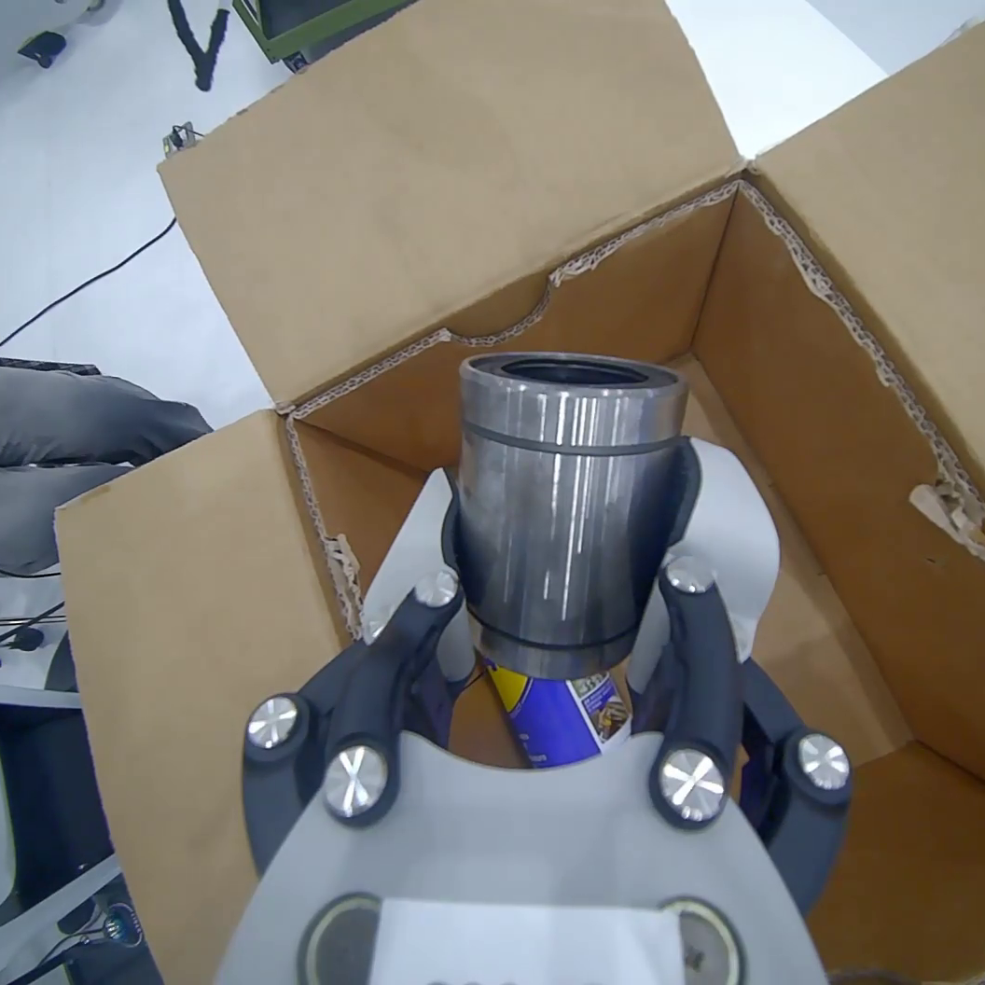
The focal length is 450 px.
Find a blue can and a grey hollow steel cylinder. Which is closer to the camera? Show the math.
Blue can: at (548, 708), depth ≈ 23.6 cm
Grey hollow steel cylinder: at (564, 486), depth ≈ 8.4 cm
Compare the depths: 8.4 < 23.6
Closer to the camera: grey hollow steel cylinder
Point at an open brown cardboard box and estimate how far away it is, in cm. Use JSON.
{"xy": [409, 159], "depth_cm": 19.5}
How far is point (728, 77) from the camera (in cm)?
36.5
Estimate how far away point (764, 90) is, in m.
0.356
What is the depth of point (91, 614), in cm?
18.2
